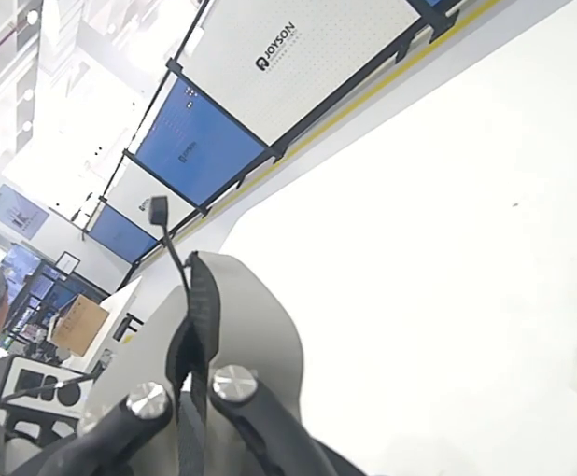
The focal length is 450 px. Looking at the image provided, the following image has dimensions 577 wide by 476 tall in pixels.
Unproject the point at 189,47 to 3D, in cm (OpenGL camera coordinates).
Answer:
(-67.1, 125.7, -291.8)

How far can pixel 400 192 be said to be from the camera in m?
0.428

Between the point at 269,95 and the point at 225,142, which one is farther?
the point at 225,142

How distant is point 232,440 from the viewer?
0.265ft

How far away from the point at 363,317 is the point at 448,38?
222.7 cm

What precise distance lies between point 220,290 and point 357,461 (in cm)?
19.8

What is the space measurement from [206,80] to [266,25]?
60.7 centimetres

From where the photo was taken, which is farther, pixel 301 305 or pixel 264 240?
pixel 264 240

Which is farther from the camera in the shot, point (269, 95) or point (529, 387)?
point (269, 95)

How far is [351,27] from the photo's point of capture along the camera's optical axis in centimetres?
253.1

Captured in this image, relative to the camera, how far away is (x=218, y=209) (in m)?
3.875

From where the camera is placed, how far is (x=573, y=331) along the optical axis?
22.4cm

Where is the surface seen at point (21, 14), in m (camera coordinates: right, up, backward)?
(-3.295, 2.785, -5.033)

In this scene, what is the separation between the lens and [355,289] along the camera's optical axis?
0.379 meters

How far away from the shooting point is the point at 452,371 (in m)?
0.253

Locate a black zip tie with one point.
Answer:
[167, 231]

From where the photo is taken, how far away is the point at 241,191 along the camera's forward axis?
11.740ft

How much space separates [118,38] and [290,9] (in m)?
3.919
